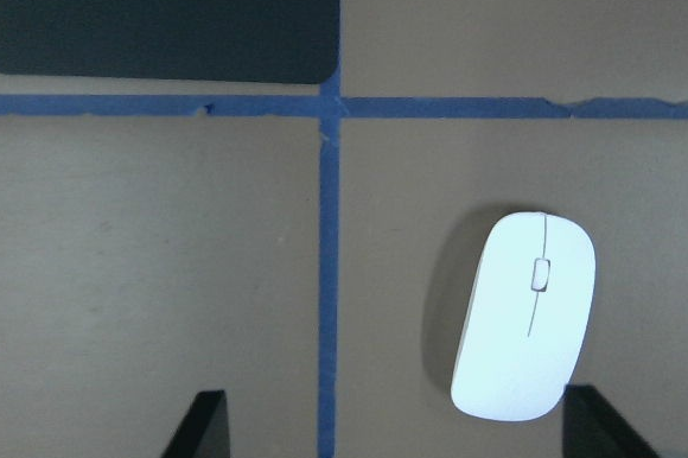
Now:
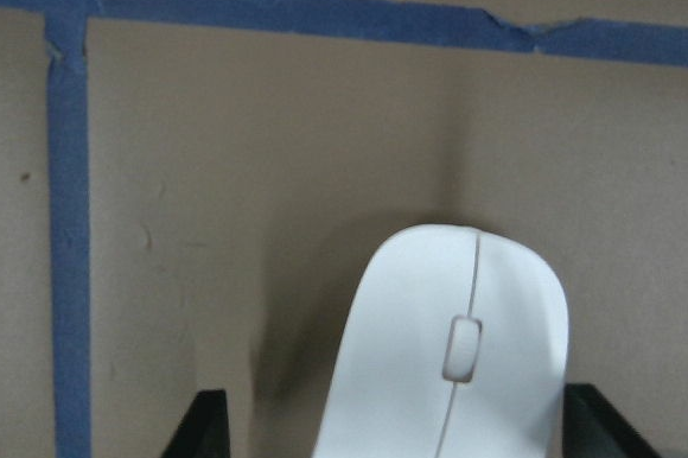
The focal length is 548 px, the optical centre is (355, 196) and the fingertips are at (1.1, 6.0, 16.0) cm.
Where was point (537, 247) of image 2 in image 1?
[577, 221]
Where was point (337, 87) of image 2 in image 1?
[467, 144]
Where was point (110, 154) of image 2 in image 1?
[350, 187]
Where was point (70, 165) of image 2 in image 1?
[330, 193]
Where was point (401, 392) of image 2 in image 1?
[512, 298]
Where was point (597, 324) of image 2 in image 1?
[612, 260]
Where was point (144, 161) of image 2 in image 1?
[368, 189]
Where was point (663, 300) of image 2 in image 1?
[649, 245]
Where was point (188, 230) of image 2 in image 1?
[390, 222]
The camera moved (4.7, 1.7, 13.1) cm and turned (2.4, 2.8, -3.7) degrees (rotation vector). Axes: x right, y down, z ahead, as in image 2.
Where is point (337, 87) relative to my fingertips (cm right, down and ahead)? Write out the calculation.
Match in image 1: (467, 144)
Lens distortion: small
With the camera's turn undone = (467, 144) rotated by (-2.4, -2.8, 3.7) degrees = (441, 174)
Shift in x = 441 - 337 = 104 px
Pixels from centre = 441 - 355 = 86 px
Depth = (focal length · move right - pixels from centre · move ahead) / shift = (548 · 4.7 - 86 · 13.1) / 104 = (2575.6 - 1126.6) / 104 = 1449 / 104 = 13.9 cm
Right of the camera = (x - centre x) · depth / focal length = (337 - 355) · 13.9 / 548 = -0.5 cm
Down from the camera = (y - centre y) · depth / focal length = (87 - 196) · 13.9 / 548 = -2.8 cm
Offset = (right, down, depth) - fingertips = (-0.5, -2.8, 13.9) - (1.1, 6.0, 16.0) = (-1.6, -8.8, -2.1) cm
Would the fingertips close on that exact spot? no
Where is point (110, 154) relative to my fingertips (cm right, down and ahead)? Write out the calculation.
Match in image 1: (350, 187)
Lens distortion: small
With the camera's turn undone = (350, 187) rotated by (-2.4, -2.8, 3.7) degrees = (323, 209)
Shift in x = 323 - 110 = 213 px
Pixels from centre = 323 - 355 = -32 px
Depth = (focal length · move right - pixels from centre · move ahead) / shift = (548 · 4.7 - (-32) · 13.1) / 213 = (2575.6 - (-419.2)) / 213 = 2994.8 / 213 = 14.1 cm
Right of the camera = (x - centre x) · depth / focal length = (110 - 355) · 14.1 / 548 = -6.3 cm
Down from the camera = (y - centre y) · depth / focal length = (154 - 196) · 14.1 / 548 = -1.1 cm
Offset = (right, down, depth) - fingertips = (-6.3, -1.1, 14.1) - (1.1, 6.0, 16.0) = (-7.4, -7.1, -1.9) cm
Would the fingertips close on that exact spot? no
